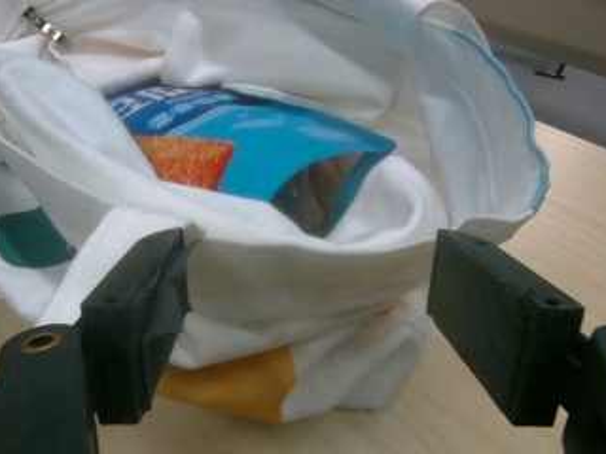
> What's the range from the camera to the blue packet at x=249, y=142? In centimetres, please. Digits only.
18.3
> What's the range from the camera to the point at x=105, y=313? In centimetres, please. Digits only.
6.3
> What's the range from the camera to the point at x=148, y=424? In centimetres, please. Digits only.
19.3
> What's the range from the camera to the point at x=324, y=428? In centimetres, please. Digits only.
20.5
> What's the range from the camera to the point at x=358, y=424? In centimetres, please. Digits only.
20.9
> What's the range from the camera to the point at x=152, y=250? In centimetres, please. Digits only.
8.3
